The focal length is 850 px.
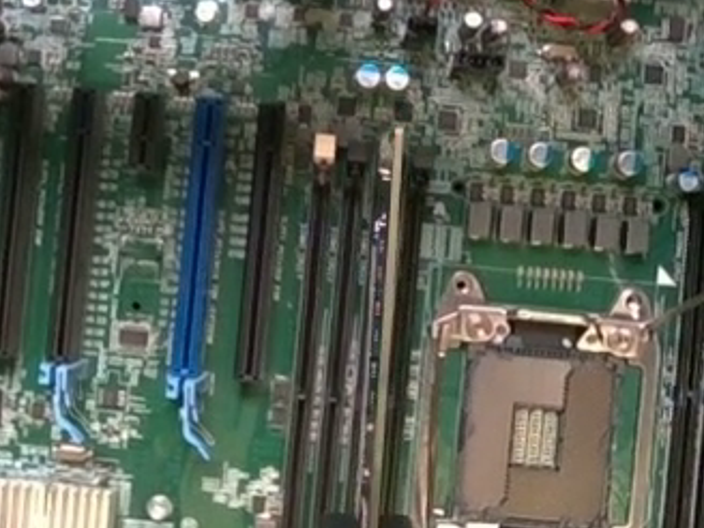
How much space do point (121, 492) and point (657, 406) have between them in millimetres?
180

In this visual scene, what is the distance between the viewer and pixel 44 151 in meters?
0.27

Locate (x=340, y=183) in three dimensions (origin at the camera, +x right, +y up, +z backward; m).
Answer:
(-0.004, 0.027, -0.277)

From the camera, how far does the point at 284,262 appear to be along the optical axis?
11.03 inches

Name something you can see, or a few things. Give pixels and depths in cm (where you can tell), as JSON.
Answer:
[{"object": "socket", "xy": [537, 441], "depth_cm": 28.4}, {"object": "stick", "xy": [387, 323]}]

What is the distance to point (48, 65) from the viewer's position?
27.5 centimetres

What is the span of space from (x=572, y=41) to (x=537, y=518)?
15.8 centimetres

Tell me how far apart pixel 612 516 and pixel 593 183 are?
0.359 feet

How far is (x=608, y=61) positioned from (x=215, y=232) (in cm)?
14.3

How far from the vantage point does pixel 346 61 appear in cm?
28.0

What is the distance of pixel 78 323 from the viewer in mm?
274

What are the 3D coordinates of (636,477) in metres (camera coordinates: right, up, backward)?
(0.093, -0.070, -0.287)

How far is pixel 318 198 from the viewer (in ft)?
0.91

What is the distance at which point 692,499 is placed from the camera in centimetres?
28.8

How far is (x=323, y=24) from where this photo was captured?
28.0 centimetres
